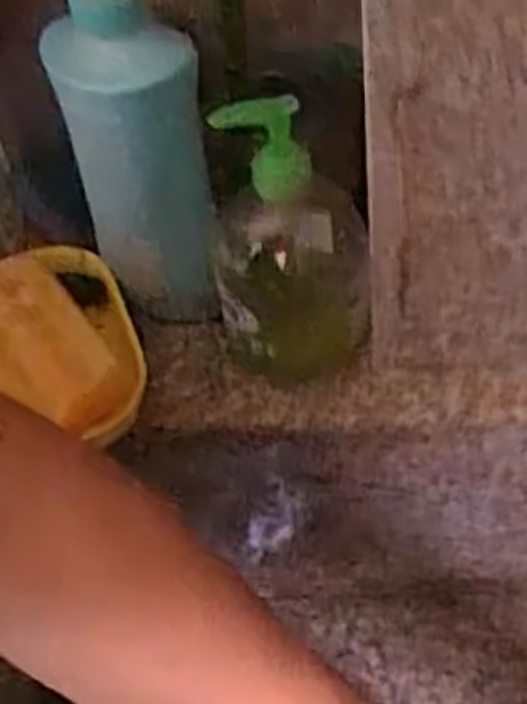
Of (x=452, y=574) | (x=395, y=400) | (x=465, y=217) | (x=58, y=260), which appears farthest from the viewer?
(x=452, y=574)

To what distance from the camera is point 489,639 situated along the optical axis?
0.731 meters

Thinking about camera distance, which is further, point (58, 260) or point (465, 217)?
point (58, 260)

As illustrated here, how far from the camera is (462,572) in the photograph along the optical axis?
0.740 m

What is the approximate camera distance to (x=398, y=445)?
2.038ft

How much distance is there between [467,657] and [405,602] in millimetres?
58

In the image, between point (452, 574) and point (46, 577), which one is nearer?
point (46, 577)

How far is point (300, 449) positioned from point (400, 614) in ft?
0.629

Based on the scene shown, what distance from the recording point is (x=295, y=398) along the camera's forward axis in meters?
0.603

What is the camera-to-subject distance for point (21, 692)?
699mm

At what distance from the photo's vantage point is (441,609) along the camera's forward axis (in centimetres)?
74.8

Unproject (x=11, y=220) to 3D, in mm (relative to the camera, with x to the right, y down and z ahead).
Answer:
(-178, -93, 758)

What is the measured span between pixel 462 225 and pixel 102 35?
20.4 centimetres

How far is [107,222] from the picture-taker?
62.7 centimetres

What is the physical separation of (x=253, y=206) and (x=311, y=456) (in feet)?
0.517

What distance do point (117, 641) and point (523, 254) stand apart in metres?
0.294

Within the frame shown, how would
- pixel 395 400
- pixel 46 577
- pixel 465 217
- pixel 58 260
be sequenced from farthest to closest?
pixel 58 260, pixel 395 400, pixel 465 217, pixel 46 577

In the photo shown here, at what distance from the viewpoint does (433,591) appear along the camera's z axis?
0.753 metres

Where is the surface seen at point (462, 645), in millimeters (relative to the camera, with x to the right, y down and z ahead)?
(140, 206, 732)

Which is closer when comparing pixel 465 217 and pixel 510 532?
pixel 465 217

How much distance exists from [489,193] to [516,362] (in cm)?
11.9

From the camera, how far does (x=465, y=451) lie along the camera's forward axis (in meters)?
0.625

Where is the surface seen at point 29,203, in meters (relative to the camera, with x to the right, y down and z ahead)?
(-0.163, -0.104, 0.744)
